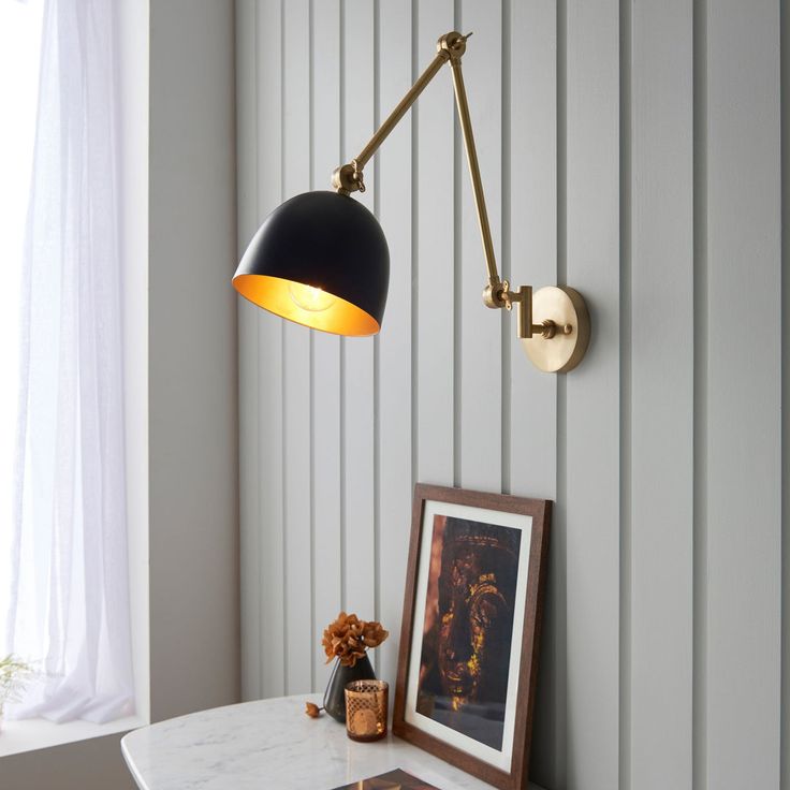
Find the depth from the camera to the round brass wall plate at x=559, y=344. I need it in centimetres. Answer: 172 centimetres
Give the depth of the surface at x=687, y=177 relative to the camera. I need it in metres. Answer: 1.57 metres
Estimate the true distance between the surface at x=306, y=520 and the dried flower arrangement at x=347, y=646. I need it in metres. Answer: 0.39 metres
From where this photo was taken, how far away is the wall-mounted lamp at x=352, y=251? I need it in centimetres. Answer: 162 centimetres
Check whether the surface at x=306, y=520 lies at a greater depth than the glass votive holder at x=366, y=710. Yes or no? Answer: yes
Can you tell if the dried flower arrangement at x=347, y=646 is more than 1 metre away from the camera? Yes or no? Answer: yes
